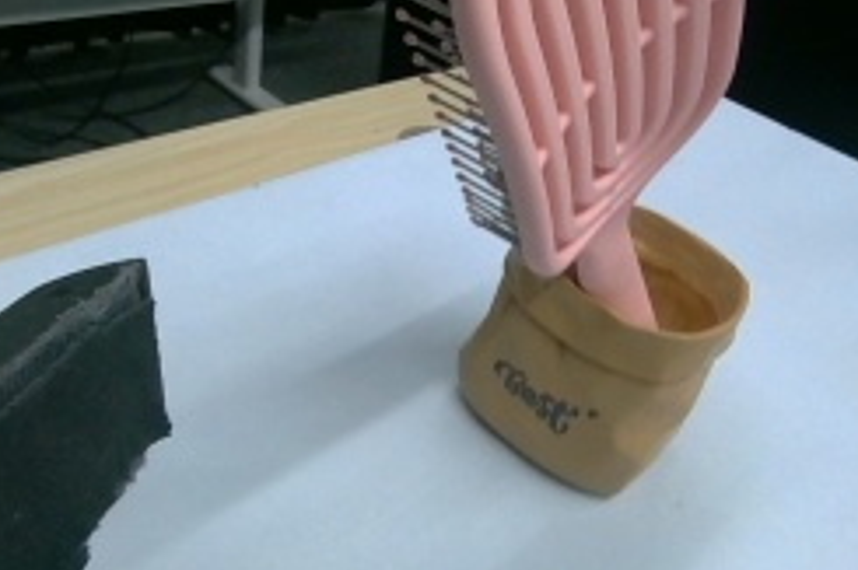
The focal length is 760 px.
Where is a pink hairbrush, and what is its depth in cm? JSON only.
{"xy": [572, 33], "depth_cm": 14.5}
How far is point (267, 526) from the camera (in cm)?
23.2
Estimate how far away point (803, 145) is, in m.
0.563
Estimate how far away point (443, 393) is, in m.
0.290
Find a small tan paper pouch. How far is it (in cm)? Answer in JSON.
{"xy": [583, 382], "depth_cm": 23.9}
